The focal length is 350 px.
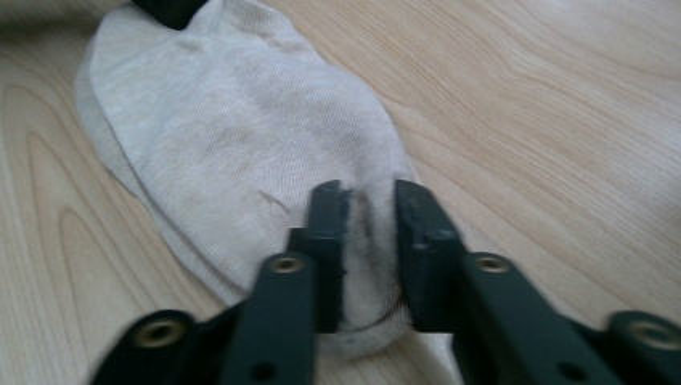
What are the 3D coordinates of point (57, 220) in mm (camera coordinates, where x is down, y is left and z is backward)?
(11, 106, -129)

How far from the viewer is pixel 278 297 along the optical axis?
0.061 m

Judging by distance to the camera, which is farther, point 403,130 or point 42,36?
point 42,36

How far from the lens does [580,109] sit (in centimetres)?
13.7

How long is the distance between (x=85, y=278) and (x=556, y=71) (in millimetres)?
198

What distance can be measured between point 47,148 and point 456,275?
0.170 m

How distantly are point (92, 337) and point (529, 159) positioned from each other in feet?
0.519

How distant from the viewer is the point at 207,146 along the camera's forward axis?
0.377 ft

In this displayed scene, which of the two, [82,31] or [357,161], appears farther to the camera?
[82,31]

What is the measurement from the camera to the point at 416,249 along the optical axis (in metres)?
0.073

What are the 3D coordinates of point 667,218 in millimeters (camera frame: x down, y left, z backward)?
(9, -106, -113)

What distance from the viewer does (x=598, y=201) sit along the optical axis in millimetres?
117

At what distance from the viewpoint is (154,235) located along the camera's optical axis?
4.53 inches

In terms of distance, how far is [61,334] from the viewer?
0.357 feet

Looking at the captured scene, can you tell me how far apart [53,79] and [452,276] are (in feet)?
0.662

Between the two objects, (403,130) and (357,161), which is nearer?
(357,161)

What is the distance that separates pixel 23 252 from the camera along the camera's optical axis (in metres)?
0.124

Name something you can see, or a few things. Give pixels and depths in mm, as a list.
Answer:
- sock (241, 137): 115 mm
